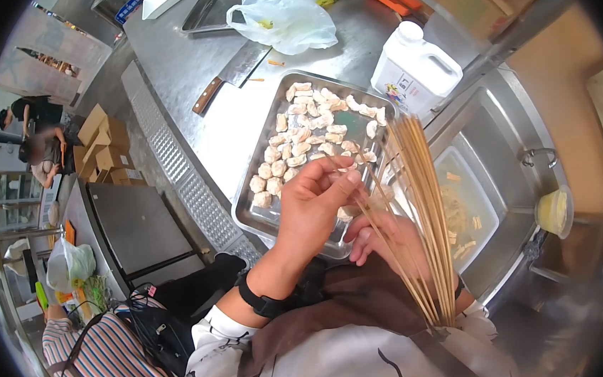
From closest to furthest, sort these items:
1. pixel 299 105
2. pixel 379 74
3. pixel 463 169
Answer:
pixel 379 74
pixel 299 105
pixel 463 169

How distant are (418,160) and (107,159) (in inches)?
81.03

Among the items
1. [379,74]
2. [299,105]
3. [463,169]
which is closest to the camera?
[379,74]

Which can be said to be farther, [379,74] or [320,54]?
[320,54]

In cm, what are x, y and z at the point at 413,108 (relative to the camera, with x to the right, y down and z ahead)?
(25.0, -18.1, 42.2)

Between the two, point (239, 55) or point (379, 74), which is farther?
point (239, 55)

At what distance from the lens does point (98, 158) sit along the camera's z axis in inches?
48.36

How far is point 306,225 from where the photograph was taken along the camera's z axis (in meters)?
0.218

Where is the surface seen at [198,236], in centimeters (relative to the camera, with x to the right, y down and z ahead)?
(-79.5, 36.8, 152.7)

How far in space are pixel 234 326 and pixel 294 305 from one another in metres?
0.094

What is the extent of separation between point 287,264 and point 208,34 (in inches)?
30.03

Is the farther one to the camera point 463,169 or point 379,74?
point 463,169

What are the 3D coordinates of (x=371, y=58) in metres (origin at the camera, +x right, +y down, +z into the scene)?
(0.190, -0.363, 0.509)

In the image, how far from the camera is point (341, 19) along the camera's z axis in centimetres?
52.2

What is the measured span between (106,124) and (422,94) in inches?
88.75

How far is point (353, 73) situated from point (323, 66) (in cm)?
8.3

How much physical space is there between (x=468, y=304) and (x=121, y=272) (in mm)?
1220

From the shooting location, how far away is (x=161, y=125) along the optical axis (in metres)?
1.557

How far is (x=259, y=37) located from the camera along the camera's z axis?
42.7 cm

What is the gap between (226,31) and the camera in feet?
1.845

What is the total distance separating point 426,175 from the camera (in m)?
0.224

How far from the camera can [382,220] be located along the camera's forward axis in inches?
9.74

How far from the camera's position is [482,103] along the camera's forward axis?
50.2 cm
